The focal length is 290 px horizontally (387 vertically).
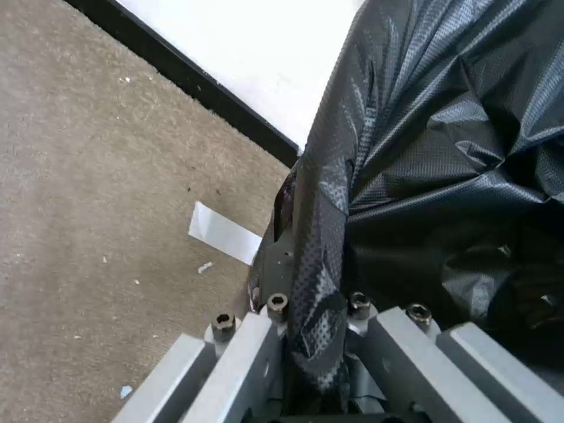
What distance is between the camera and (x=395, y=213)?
16.5 cm

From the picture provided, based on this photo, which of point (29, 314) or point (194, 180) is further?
point (194, 180)

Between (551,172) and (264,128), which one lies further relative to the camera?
(264,128)

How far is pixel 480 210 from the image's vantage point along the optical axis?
0.166 metres

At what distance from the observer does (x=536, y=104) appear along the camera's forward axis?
148mm

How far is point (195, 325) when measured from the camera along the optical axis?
0.450 m

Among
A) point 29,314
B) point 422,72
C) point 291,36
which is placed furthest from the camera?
point 291,36

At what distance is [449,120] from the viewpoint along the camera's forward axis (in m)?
0.157

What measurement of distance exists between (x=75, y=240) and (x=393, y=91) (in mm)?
428

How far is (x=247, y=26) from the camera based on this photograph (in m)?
0.463

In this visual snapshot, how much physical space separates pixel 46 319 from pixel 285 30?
45.1cm

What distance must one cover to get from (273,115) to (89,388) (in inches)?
17.62

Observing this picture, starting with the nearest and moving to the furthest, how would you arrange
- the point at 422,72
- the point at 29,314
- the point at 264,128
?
the point at 422,72, the point at 29,314, the point at 264,128

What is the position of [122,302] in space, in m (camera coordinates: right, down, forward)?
(-0.226, 0.093, 0.401)

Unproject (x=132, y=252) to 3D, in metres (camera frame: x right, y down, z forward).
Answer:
(-0.224, 0.043, 0.425)

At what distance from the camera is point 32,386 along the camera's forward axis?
328 mm

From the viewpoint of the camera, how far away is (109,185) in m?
0.432

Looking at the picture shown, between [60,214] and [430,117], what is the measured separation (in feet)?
1.478

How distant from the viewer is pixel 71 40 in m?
0.457

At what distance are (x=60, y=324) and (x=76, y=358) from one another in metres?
0.037

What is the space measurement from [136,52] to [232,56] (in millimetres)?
179

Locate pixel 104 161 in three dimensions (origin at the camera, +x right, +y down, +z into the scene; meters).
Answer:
(-0.275, -0.061, 0.437)

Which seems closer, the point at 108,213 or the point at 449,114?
the point at 449,114
